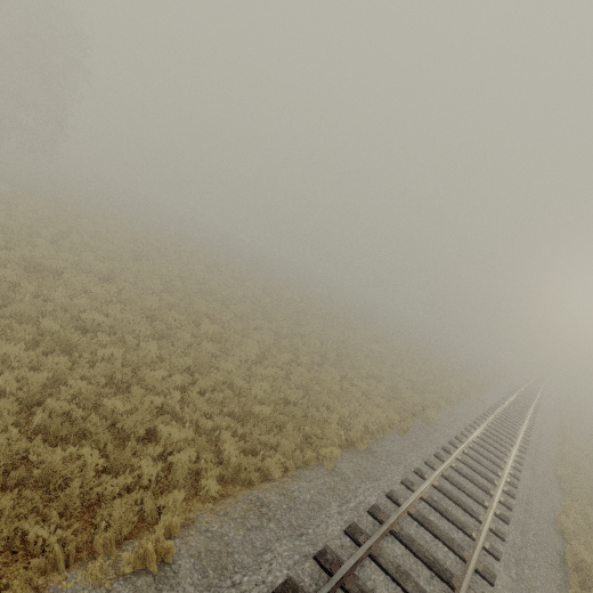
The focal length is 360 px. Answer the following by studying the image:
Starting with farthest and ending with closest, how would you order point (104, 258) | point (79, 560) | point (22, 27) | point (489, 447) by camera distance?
point (22, 27) → point (104, 258) → point (489, 447) → point (79, 560)

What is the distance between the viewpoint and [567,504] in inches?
548

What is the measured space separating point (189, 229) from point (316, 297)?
20.0m

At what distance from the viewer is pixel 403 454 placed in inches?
446

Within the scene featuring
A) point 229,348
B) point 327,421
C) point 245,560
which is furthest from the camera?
point 229,348

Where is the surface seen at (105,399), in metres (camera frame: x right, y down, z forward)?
(-3.98, 2.16, 7.41)

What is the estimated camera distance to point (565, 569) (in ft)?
30.9

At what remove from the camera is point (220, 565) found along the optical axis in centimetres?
507

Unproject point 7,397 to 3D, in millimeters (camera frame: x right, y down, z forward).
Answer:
(-5485, 1926, 6723)

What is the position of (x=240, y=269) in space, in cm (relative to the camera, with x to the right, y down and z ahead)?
(-523, -237, 3355)

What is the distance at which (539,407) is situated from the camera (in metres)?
33.3

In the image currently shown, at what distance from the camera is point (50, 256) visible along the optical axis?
48.2 ft

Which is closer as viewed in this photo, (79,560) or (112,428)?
(79,560)

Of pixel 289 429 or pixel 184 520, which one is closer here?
pixel 184 520

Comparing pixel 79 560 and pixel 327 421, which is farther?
pixel 327 421

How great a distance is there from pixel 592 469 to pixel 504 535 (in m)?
16.5

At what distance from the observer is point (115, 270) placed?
666 inches

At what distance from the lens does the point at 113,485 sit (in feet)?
18.5
